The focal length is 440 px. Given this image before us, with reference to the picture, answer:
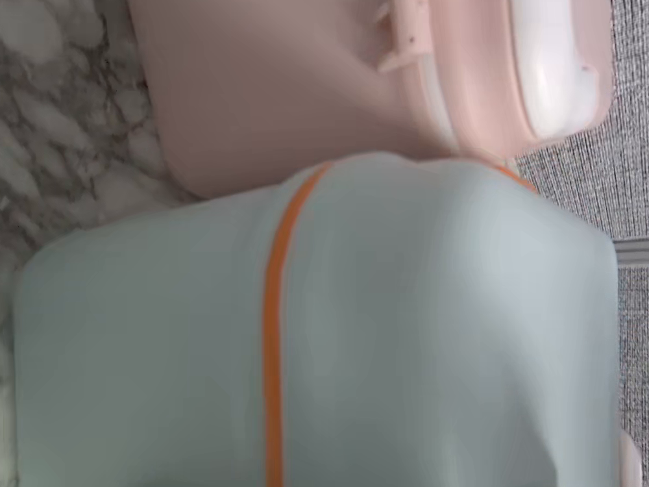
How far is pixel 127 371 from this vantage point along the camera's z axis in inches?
4.18

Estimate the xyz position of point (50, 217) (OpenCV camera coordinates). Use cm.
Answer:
(-9.6, -0.8, 15.4)

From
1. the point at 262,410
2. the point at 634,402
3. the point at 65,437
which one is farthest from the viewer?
the point at 634,402

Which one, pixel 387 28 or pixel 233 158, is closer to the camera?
pixel 387 28

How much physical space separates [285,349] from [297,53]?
95 mm

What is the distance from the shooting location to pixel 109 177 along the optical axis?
171 millimetres

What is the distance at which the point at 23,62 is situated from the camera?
0.151 m

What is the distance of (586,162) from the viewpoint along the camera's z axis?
687 mm

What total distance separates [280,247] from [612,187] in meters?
0.794

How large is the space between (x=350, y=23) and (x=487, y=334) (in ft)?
0.303

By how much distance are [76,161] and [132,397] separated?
96 millimetres

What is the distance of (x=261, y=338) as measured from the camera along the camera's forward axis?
8.7 cm

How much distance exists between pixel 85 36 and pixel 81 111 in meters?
0.027

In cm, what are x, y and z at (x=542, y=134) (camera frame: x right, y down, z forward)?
(6.0, -2.8, 12.1)

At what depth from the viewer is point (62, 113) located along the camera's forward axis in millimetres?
160

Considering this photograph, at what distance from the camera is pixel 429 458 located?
73mm

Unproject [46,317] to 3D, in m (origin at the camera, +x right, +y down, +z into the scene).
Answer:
(-0.083, 0.021, 0.129)

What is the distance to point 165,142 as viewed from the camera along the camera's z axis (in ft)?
0.612

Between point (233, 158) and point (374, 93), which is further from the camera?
point (233, 158)

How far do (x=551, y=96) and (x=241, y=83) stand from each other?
99 mm

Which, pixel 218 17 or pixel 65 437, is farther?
pixel 218 17

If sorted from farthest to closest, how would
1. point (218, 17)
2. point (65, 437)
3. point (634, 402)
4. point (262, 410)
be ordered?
1. point (634, 402)
2. point (218, 17)
3. point (65, 437)
4. point (262, 410)

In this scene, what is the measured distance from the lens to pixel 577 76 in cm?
12.4
